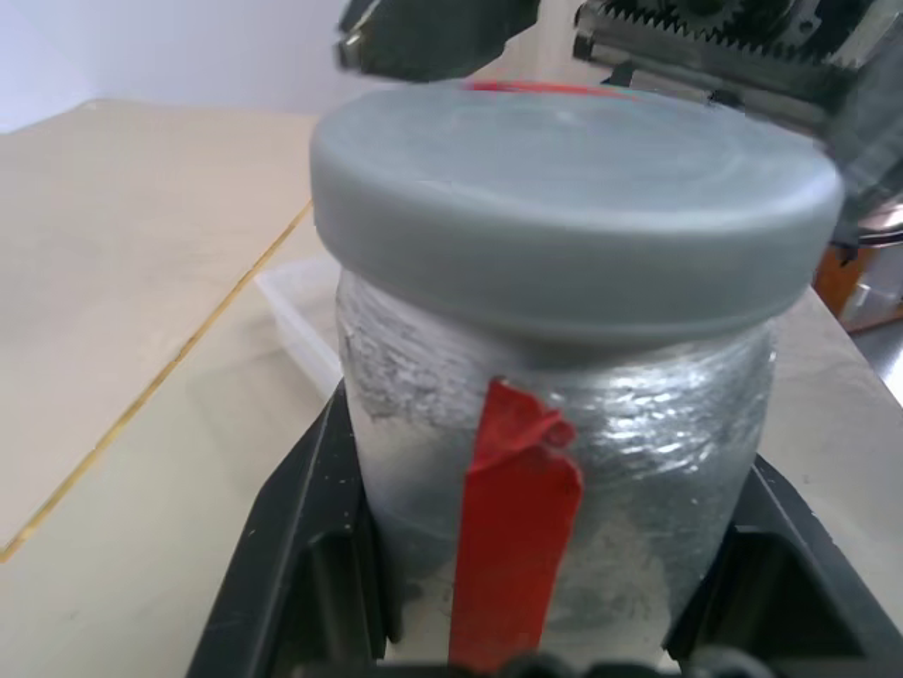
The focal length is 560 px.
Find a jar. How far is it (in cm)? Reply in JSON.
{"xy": [597, 250], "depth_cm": 5.3}
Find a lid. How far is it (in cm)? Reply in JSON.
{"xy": [528, 232], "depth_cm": 5.4}
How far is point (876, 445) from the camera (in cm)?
27.2
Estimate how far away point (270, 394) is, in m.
0.29
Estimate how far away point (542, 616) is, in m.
0.06
